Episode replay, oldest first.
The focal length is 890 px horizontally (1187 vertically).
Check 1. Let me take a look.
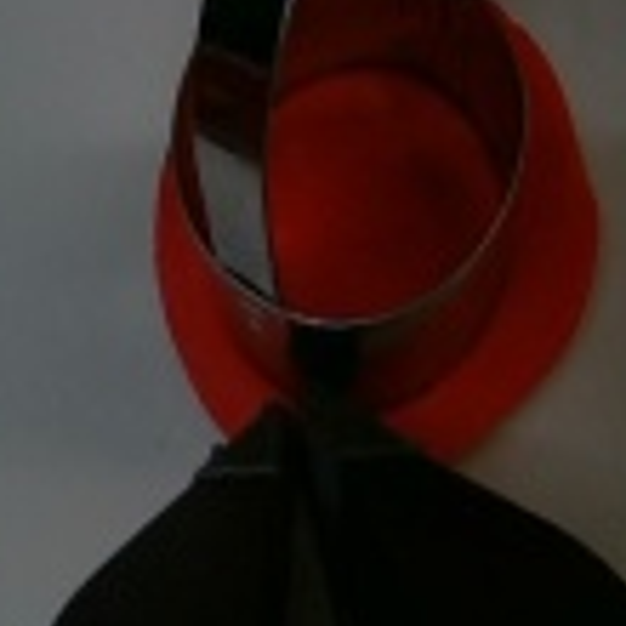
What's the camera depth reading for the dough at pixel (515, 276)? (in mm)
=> around 150 millimeters
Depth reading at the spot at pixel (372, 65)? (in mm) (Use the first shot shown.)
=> around 169 millimeters
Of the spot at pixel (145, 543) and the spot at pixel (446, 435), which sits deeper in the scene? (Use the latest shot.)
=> the spot at pixel (446, 435)
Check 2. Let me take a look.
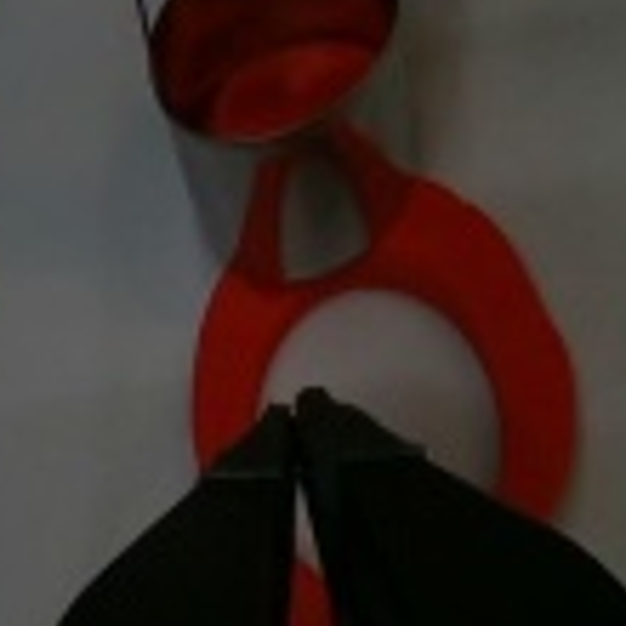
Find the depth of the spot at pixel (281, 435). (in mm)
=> around 130 millimeters
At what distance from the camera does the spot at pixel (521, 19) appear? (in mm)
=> around 223 millimeters
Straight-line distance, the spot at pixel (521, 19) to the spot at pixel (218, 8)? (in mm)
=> around 85 millimeters
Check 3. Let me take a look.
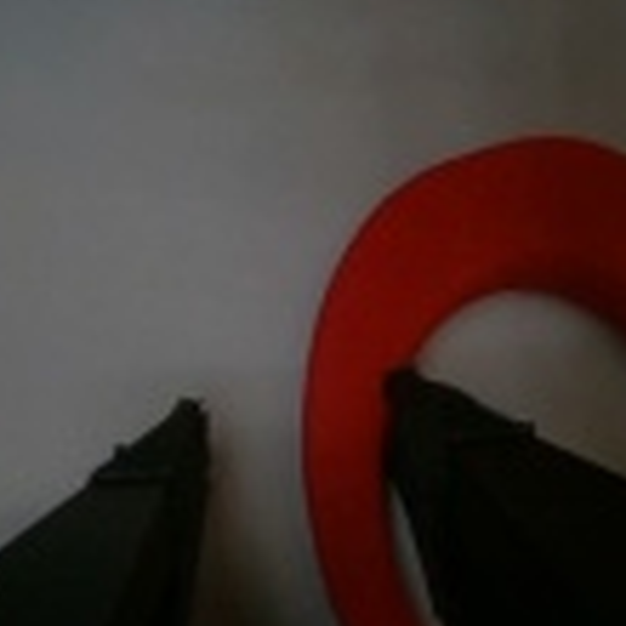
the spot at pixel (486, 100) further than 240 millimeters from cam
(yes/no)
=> no
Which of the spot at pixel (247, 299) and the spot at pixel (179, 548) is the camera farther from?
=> the spot at pixel (247, 299)
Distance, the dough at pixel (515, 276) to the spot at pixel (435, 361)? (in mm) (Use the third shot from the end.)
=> around 19 millimeters
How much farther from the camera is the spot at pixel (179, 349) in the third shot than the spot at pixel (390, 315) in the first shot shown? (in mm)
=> 24 millimeters
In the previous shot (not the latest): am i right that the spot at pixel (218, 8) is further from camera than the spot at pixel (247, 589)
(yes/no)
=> yes
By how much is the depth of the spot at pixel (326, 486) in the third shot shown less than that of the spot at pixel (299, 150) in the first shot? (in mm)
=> 24 millimeters
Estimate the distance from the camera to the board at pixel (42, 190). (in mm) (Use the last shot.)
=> around 162 millimeters
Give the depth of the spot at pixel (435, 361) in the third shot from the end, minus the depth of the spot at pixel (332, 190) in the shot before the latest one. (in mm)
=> -42 millimeters
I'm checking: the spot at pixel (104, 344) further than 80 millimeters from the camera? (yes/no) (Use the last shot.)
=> yes
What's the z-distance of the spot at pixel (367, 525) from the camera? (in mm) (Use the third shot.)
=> around 141 millimeters
